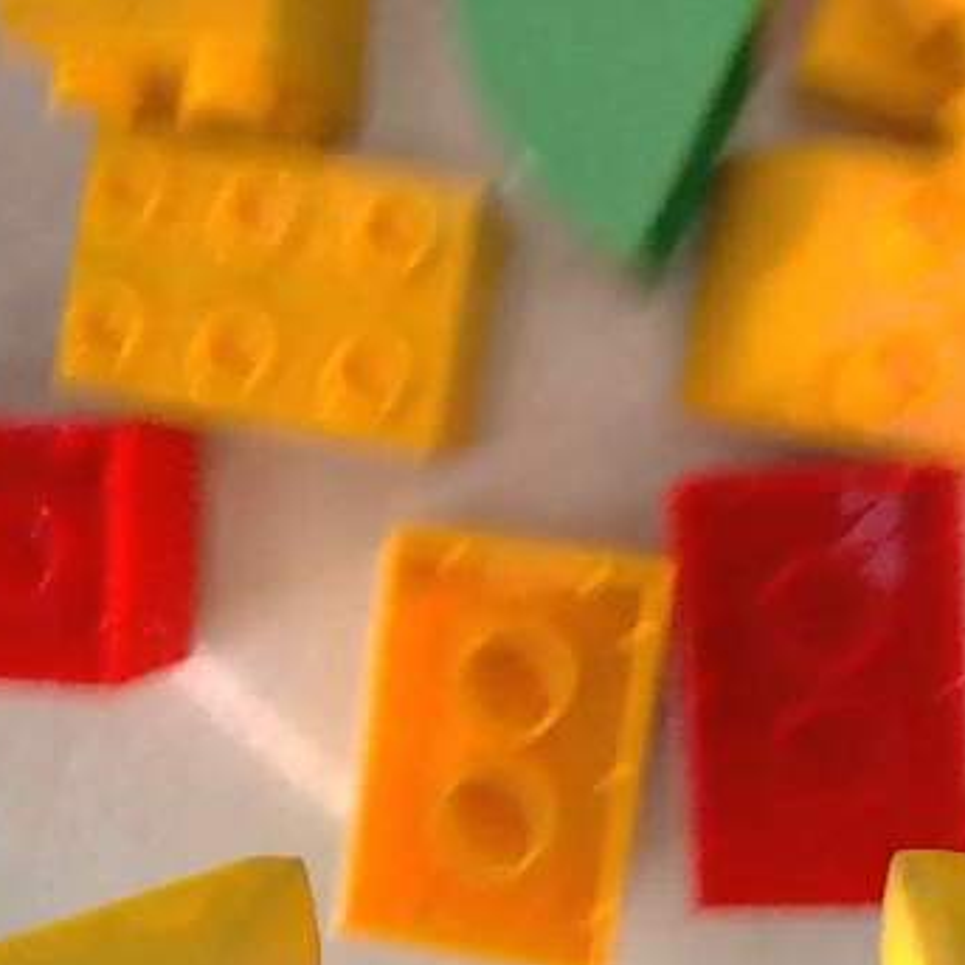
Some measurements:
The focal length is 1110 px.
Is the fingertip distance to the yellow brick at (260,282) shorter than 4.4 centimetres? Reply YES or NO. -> NO
